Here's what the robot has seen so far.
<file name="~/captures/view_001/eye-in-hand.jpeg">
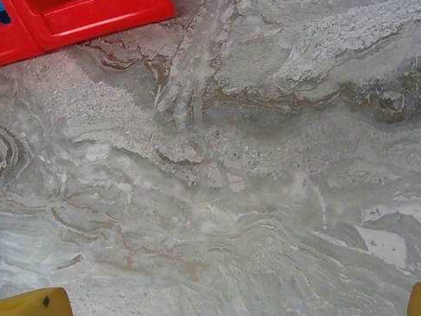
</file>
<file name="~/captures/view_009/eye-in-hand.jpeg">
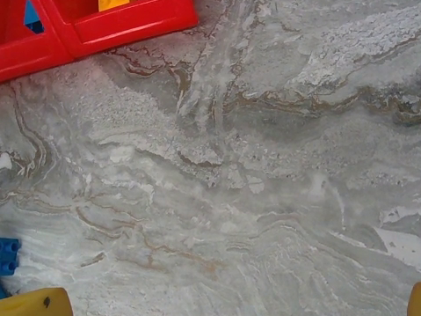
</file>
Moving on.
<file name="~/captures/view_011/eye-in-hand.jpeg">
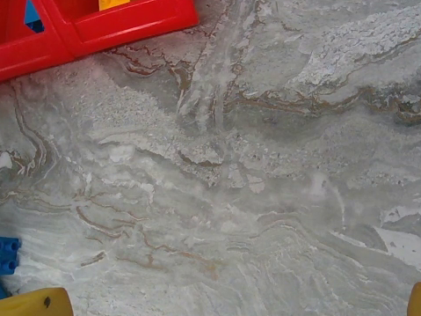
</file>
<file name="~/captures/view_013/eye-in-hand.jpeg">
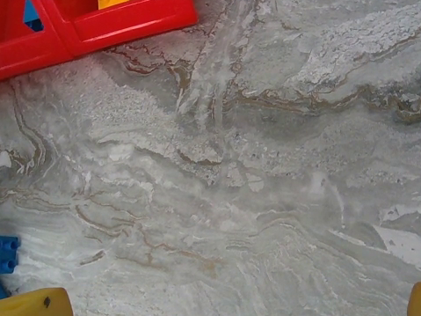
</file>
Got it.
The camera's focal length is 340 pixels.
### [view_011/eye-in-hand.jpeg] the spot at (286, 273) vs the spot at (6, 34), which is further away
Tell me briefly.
The spot at (6, 34) is farther.

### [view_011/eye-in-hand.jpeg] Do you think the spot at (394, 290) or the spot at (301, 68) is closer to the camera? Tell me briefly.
I'd say the spot at (394, 290).

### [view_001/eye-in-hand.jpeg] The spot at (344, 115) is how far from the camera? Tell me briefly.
24.5 cm, roughly.

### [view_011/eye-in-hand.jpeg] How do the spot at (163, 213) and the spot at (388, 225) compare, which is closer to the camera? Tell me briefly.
The spot at (388, 225) is nearer the lens.

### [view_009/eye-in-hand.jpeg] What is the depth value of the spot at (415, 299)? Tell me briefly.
About 8.6 cm from the camera.

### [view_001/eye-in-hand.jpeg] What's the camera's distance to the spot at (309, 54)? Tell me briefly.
It's 26.5 cm away.

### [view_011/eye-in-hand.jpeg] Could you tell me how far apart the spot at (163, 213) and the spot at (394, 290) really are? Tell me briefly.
Straight line: 17.6 cm.

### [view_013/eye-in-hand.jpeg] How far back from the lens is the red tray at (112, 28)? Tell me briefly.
Approximately 30.4 cm.

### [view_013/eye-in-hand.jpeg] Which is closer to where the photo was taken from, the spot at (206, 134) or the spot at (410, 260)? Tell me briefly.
Closer: the spot at (410, 260)

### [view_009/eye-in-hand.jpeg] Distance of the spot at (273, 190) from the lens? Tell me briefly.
It's roughly 25.4 cm from the lens.

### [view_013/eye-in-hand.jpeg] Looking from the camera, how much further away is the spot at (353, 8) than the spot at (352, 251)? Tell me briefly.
5.2 cm.

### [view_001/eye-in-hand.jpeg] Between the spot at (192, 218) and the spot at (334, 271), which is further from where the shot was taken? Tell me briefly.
I think the spot at (192, 218).

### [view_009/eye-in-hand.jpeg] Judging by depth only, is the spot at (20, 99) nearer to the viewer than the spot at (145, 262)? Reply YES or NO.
NO

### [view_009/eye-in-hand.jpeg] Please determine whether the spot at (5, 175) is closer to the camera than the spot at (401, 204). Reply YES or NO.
NO

